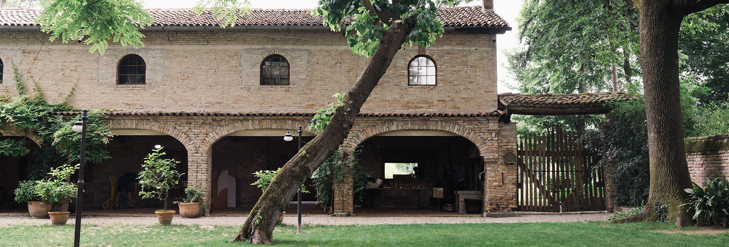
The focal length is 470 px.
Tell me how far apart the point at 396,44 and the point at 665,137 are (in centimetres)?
562

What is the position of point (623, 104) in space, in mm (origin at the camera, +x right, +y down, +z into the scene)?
(6461, -479, 11641)

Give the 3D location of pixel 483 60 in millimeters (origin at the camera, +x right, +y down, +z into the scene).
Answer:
(3145, -1671, 12320)

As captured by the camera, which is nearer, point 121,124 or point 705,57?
point 121,124

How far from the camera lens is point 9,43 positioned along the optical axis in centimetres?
1219

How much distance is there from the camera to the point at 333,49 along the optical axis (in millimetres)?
12383

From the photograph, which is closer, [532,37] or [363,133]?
[363,133]

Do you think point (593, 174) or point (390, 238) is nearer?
point (390, 238)

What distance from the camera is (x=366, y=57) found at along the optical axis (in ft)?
27.5

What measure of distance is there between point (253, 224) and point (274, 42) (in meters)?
6.64

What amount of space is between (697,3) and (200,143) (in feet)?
36.6

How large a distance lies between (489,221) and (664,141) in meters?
3.87

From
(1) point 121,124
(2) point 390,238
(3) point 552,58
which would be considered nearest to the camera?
(2) point 390,238

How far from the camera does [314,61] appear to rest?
12367mm

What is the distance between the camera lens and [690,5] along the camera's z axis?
871 cm

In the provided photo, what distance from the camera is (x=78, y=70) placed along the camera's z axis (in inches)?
479

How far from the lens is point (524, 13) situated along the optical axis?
17438 mm

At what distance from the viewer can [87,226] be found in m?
9.19

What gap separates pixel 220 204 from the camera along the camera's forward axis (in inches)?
578

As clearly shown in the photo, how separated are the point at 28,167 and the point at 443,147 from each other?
13.1 m

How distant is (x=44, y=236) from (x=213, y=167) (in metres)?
7.06

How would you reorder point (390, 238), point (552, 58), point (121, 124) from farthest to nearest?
point (552, 58) → point (121, 124) → point (390, 238)

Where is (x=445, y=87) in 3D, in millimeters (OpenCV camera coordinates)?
(2124, -945, 12273)
